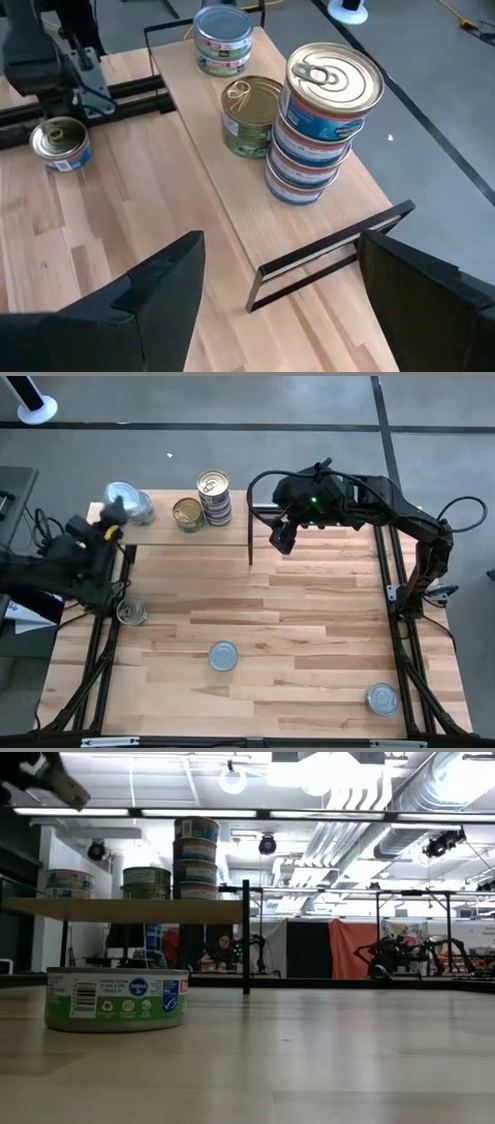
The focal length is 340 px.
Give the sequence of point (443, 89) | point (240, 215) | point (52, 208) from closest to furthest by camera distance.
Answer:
point (240, 215) → point (52, 208) → point (443, 89)

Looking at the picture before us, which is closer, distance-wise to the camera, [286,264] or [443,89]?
[286,264]

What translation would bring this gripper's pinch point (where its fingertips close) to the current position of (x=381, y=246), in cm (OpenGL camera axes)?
(2.3, 0.3, 1.9)

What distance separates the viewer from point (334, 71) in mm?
297

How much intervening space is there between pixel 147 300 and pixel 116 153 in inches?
22.87

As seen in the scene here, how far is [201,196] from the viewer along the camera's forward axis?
22.41 inches

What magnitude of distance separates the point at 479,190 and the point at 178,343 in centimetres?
207.2

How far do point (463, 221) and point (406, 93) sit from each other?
0.898 metres

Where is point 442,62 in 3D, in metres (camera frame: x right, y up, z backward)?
(1.372, 0.865, -2.296)

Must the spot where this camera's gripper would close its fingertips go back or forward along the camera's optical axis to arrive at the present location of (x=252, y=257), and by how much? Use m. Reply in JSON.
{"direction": "forward", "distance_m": 0.260}

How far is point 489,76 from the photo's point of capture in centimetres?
225.9

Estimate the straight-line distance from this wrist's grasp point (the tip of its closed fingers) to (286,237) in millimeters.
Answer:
280

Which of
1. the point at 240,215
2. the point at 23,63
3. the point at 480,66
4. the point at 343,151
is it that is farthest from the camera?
the point at 480,66

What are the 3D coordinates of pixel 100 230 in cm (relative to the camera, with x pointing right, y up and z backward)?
(-22.7, -6.8, -52.2)

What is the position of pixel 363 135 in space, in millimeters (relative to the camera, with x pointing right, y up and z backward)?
(652, 280, -1860)

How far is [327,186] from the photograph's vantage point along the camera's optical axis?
0.394 m

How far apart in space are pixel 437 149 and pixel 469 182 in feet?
0.804

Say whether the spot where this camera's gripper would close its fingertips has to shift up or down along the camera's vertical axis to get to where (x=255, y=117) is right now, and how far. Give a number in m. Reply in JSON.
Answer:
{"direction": "up", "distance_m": 0.098}

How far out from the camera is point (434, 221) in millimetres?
1608

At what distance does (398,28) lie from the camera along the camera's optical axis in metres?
2.464

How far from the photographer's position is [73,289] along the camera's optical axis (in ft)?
1.547

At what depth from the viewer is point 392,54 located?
2.291 metres

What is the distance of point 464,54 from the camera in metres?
2.369

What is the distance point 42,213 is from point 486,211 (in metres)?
1.925

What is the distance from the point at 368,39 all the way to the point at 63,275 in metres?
2.489

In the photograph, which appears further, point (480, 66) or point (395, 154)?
point (480, 66)

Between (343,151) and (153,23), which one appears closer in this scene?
(343,151)
